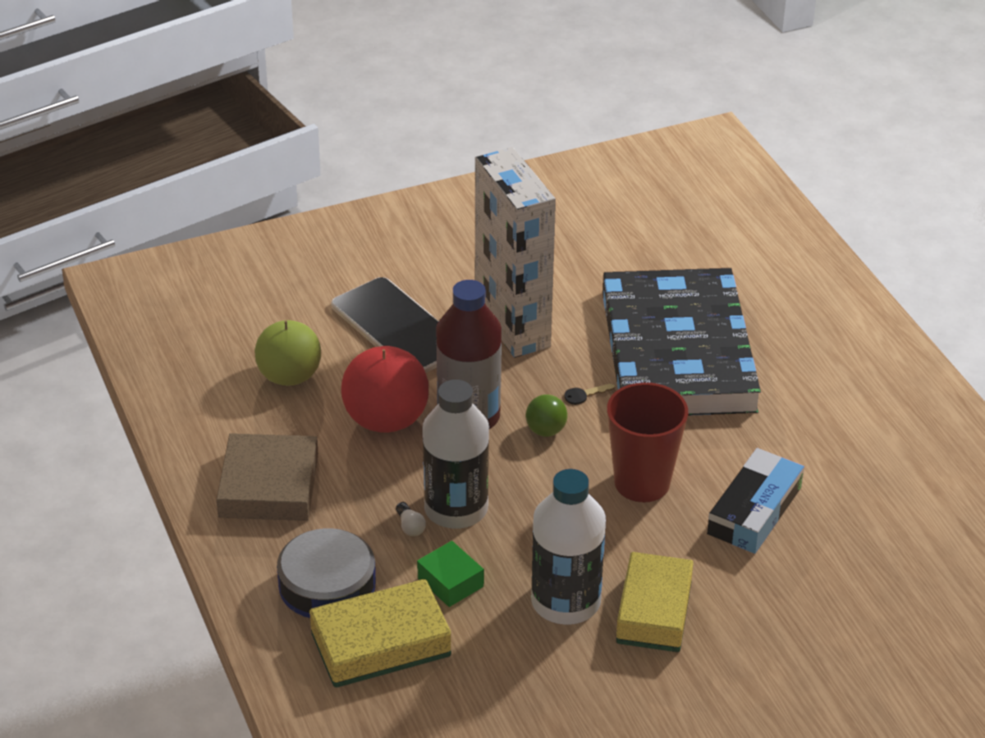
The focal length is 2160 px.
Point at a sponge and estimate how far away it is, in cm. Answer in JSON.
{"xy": [654, 602], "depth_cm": 184.6}
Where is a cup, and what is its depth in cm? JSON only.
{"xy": [645, 439], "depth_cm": 191.4}
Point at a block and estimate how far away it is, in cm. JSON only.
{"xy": [451, 573], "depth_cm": 188.0}
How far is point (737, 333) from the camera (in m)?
2.12
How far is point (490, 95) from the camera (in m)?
3.62
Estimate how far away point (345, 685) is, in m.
1.81
